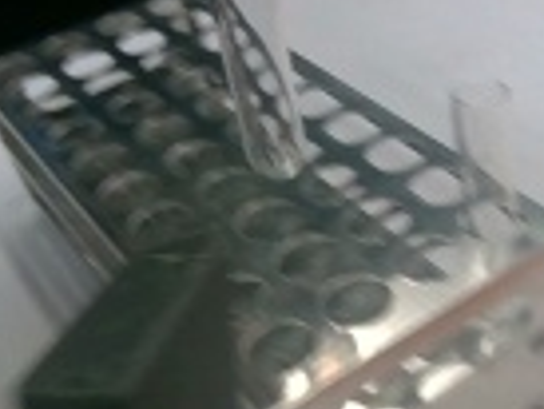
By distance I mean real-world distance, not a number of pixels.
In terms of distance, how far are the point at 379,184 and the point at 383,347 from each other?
67mm

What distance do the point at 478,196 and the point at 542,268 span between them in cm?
2.7

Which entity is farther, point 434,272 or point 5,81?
point 5,81

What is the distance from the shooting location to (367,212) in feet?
0.825

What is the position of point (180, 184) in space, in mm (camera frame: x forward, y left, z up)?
(281, 27, 6)

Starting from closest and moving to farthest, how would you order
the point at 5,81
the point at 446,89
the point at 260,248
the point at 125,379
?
the point at 125,379, the point at 260,248, the point at 5,81, the point at 446,89

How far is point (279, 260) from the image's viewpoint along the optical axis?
0.793 ft

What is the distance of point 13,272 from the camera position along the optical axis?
389mm

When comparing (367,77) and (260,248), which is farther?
(367,77)

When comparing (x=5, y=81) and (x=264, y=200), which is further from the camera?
(x=5, y=81)

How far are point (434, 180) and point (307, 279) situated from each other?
0.053 metres

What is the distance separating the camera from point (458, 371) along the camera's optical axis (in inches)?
9.14

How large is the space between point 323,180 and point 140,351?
19.5 centimetres

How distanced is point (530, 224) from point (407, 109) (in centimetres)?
20.6

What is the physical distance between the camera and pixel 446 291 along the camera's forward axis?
21.9 cm

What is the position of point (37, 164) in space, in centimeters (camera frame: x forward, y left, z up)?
(32.3, 7.9, 1.3)

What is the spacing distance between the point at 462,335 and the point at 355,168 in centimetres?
6.4

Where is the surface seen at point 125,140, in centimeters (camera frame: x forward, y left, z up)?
(31.1, 4.8, 2.1)

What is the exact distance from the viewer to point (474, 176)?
0.232m

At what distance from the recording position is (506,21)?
1.595 ft

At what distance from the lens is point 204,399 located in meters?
0.085

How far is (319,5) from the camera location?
543mm

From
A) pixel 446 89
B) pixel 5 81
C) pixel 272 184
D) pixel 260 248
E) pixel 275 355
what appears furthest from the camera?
pixel 446 89
